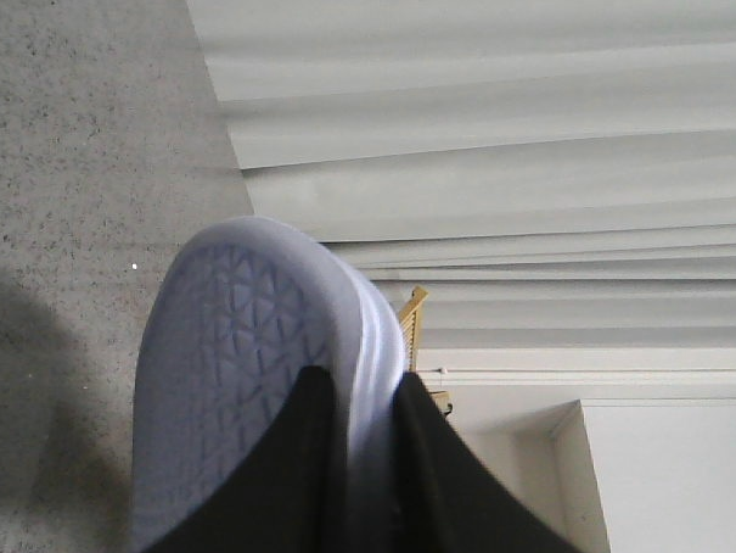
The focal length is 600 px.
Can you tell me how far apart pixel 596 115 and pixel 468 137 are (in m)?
0.165

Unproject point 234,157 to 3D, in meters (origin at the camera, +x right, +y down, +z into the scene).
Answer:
(-0.182, -0.161, 0.805)

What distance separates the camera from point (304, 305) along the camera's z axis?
0.438 feet

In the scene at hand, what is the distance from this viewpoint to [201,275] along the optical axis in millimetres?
171

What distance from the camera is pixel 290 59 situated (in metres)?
0.687

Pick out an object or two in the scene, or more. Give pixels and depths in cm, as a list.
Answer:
- slipper (232, 369): 16.7 cm

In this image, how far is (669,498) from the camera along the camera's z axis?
1.528 meters

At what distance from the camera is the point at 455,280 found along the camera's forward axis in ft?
3.877

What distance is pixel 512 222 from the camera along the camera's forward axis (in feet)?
3.203

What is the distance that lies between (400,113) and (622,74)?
0.888 feet

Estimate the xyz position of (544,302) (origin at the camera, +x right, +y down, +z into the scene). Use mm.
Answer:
(364, 53, 1249)

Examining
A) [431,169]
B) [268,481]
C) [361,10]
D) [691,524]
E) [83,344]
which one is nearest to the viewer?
[268,481]

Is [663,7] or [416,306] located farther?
[416,306]

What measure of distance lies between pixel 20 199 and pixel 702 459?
5.516ft

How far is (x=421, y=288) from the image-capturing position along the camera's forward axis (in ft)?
3.568

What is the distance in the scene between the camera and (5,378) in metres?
0.315

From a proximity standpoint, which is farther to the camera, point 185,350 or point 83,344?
point 83,344

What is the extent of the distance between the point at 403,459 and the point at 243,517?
3.1cm
